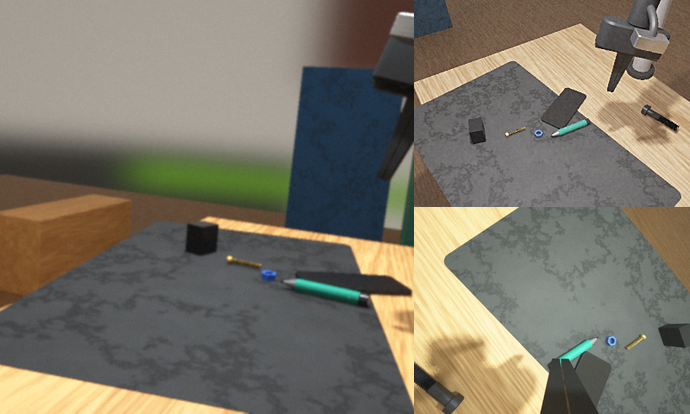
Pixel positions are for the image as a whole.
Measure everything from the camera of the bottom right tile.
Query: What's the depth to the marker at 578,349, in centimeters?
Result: About 30.6 cm from the camera.
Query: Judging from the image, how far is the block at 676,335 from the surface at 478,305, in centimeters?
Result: My estimate is 42.5 cm.
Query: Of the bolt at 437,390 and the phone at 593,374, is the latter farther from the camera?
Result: yep
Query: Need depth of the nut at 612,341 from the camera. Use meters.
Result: Roughly 0.339 m from the viewpoint.
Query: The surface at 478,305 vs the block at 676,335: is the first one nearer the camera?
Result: yep
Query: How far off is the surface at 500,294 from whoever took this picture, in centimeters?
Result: 29.8 cm.
